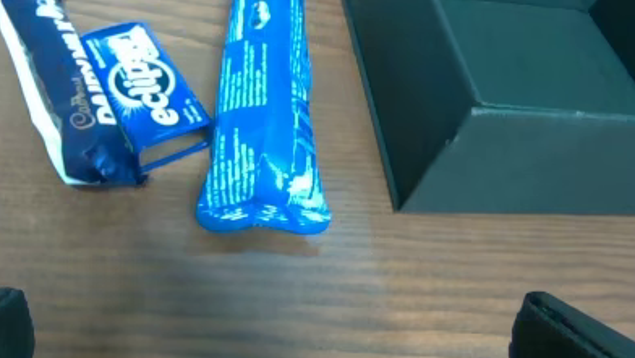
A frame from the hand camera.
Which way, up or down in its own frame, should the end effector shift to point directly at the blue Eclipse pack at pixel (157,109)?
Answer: The gripper should go down.
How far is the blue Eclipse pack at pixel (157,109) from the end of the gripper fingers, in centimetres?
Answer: Approximately 16.4cm.
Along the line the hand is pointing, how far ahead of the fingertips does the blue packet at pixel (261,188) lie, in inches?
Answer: Roughly 4.6in ahead of the tips.
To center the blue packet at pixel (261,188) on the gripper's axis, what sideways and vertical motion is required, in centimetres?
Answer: Move 0.2cm to the left and 4.6cm down.
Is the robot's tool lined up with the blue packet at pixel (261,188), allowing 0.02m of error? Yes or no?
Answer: no
